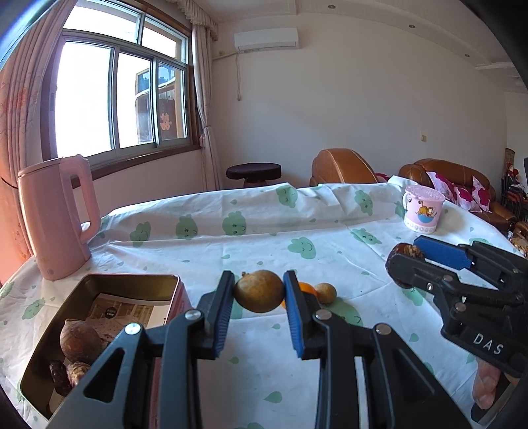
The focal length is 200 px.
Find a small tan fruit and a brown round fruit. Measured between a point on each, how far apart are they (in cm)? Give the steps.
Small tan fruit: at (327, 292), depth ≈ 20.2 cm
Brown round fruit: at (259, 291), depth ≈ 10.4 cm
Gap in the image plane ≈ 8.3 cm
Depth gap = 20.2 − 10.4 = 9.8 cm
Straight-line distance = √(gap in the image plane² + depth gap²) = √(8.3² + 9.8²) = 12.8 cm
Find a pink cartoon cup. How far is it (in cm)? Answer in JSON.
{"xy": [422, 201], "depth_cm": 30.8}
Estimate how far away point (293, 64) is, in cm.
185.1
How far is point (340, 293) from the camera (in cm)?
22.0
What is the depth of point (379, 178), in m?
1.32
